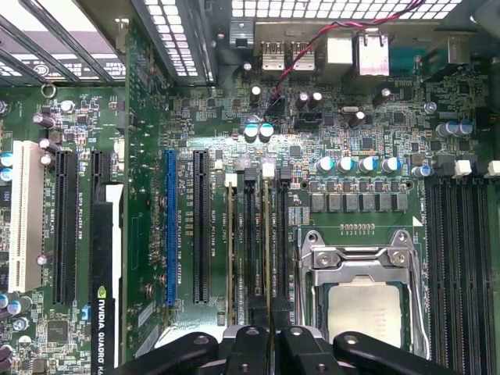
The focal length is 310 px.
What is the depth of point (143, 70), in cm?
13.8
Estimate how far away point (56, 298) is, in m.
0.175
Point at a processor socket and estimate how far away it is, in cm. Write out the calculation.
Position in the image: (361, 293)
Endpoints: (327, 309), (401, 312)
Apparent size = √((401 - 327)² + (312 - 309)²) = 74 px
Real size ≈ 4.4 cm
Depth = focal length × real size / apparent size = 310 × 4.4 / 74 = 18.4 cm
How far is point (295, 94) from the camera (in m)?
0.194
